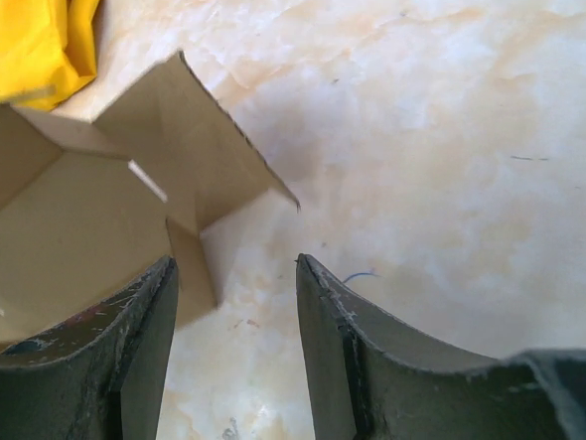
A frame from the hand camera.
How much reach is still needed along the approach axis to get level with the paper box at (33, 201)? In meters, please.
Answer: 0.09
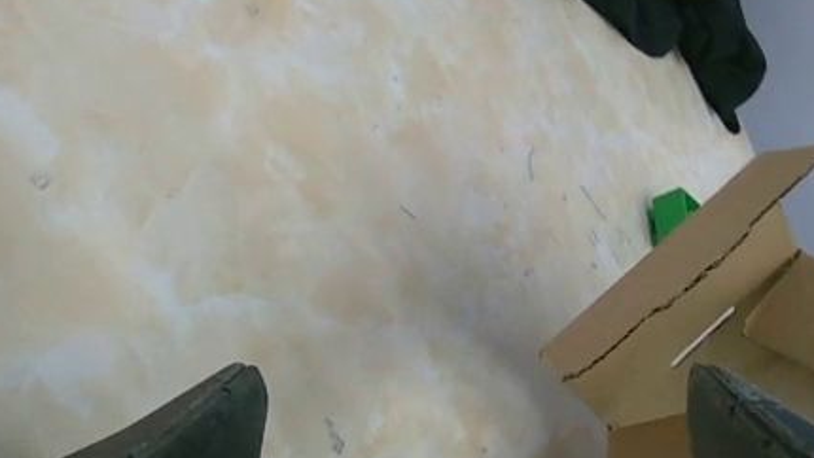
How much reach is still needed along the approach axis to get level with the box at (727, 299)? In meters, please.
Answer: 0.08
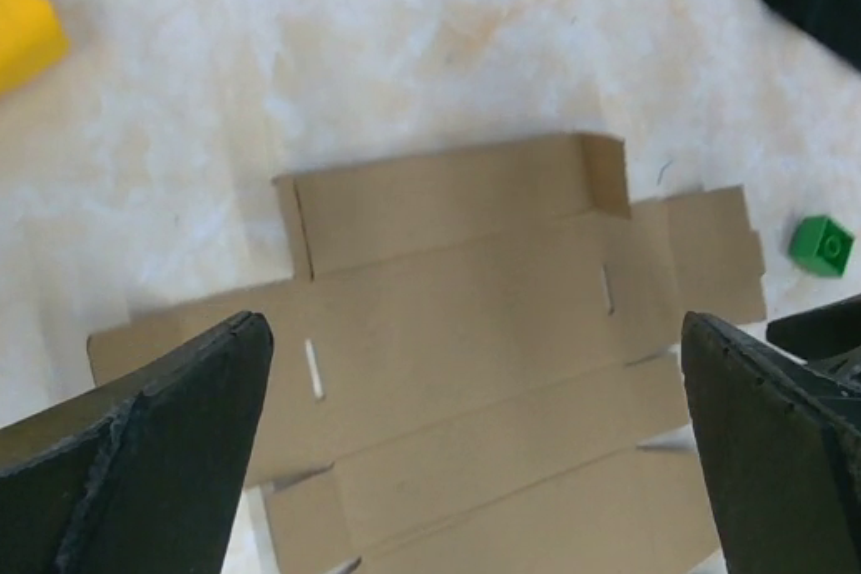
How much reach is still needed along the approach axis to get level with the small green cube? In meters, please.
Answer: 0.22
